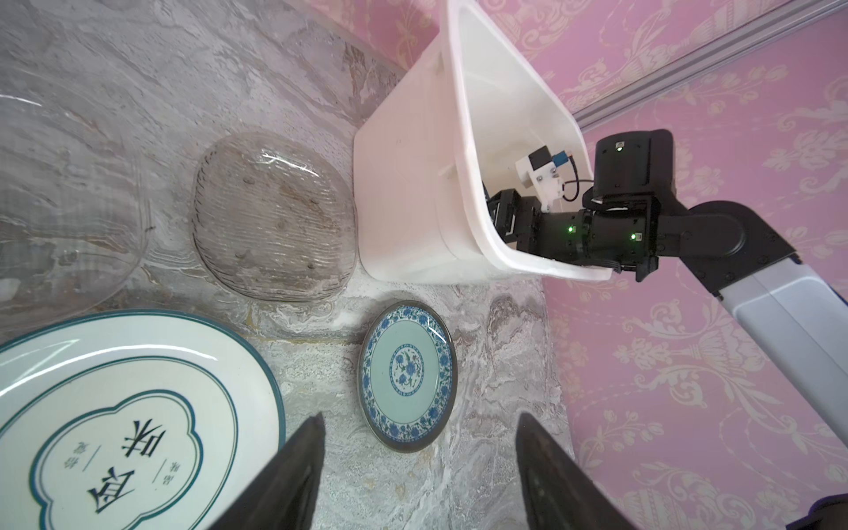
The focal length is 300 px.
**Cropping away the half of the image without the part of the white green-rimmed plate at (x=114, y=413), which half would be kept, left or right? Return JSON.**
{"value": "left"}

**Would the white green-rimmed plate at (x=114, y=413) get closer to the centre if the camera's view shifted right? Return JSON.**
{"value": "no"}

